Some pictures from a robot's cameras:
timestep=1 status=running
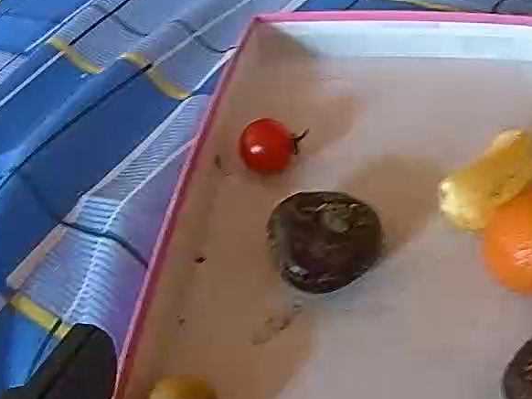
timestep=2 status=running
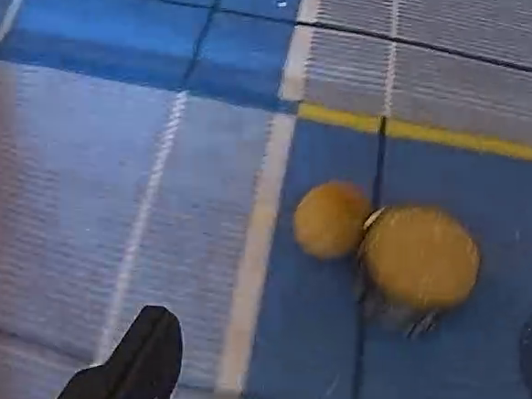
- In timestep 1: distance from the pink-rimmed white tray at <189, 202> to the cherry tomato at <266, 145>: 4.4 centimetres
